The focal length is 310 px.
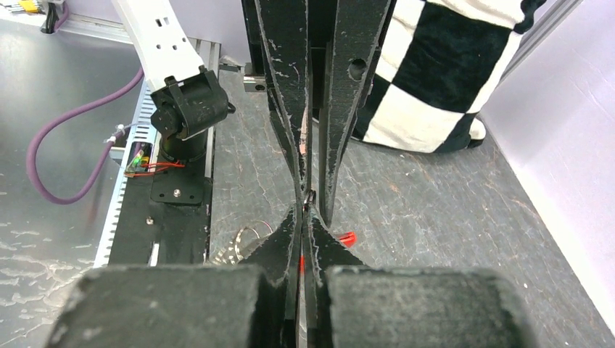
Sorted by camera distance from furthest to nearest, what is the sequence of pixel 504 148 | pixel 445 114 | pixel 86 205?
1. pixel 504 148
2. pixel 445 114
3. pixel 86 205

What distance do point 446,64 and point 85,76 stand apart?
605 mm

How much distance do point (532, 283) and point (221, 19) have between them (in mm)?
794

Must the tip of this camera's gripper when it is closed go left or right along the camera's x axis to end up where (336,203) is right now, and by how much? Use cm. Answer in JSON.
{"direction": "right", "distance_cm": 5.4}

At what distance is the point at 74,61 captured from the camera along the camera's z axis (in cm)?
53.7

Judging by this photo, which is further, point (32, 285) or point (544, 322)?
point (544, 322)

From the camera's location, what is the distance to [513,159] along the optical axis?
0.782 m

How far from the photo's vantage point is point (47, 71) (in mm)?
508

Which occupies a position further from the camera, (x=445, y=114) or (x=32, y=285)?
(x=445, y=114)

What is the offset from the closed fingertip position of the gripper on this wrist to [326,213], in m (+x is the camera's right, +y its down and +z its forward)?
(0.012, 0.003, 0.012)

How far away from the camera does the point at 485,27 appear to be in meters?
0.475

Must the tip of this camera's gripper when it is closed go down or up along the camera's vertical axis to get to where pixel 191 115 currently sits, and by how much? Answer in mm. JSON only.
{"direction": "up", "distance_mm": 89}

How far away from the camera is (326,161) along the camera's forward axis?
15.0 centimetres

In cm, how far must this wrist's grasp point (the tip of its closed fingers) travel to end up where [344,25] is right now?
8.2

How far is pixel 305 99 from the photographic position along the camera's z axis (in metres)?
0.142

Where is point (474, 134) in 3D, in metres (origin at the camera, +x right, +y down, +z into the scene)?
(0.396, -0.095, 0.732)

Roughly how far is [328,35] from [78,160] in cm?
45.1

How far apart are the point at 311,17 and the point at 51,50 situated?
61.8 cm

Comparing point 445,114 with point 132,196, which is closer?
point 132,196

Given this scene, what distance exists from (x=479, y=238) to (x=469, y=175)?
16.0 cm

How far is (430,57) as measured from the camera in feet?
1.680

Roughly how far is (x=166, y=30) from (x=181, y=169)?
7.65 inches

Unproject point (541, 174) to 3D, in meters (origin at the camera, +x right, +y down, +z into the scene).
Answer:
(0.547, -0.002, 0.722)

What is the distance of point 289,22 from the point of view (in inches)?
4.89

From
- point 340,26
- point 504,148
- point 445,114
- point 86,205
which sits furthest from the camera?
point 504,148

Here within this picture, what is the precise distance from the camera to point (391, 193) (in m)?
0.589

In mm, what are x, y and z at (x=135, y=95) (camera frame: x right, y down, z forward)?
(-293, -137, 537)
